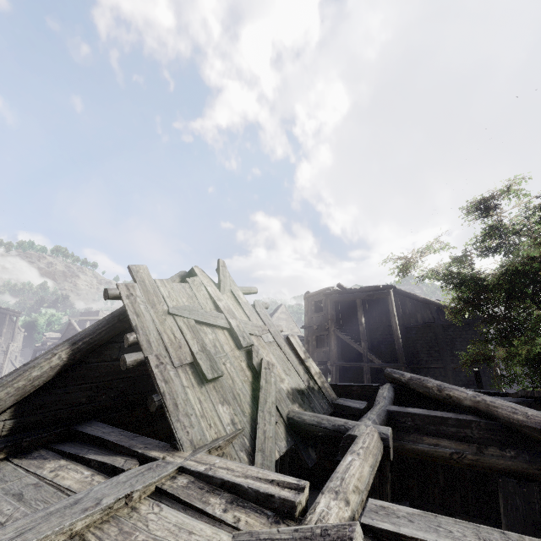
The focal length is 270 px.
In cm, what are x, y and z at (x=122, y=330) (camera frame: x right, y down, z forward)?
(-296, 121, 541)

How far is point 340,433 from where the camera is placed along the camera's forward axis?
459cm

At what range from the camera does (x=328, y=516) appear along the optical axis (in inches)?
89.4

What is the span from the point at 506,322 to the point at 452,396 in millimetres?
9737

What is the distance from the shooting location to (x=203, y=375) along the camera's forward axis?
4684 millimetres

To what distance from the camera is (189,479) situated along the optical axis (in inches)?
123

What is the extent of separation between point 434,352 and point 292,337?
670 inches

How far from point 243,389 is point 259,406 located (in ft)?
1.43

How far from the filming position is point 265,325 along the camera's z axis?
22.7 ft

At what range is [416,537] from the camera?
2066mm

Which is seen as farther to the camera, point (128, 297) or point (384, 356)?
point (384, 356)

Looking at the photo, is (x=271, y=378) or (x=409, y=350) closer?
(x=271, y=378)

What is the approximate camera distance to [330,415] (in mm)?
6148

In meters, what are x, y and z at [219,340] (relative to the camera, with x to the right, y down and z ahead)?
(-1.06, 1.45, 5.62)

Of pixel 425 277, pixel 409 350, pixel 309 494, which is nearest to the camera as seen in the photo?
pixel 309 494

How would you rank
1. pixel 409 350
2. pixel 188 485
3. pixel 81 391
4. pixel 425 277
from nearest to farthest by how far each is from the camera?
pixel 188 485 → pixel 81 391 → pixel 425 277 → pixel 409 350

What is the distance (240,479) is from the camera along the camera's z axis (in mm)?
2928

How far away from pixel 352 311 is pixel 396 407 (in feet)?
57.5

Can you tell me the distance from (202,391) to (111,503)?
1986 mm

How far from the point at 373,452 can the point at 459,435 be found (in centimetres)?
271

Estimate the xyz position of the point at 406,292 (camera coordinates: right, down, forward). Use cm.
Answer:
(1061, 175, 2116)

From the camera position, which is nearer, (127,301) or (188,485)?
(188,485)

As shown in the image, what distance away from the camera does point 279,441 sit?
15.4ft
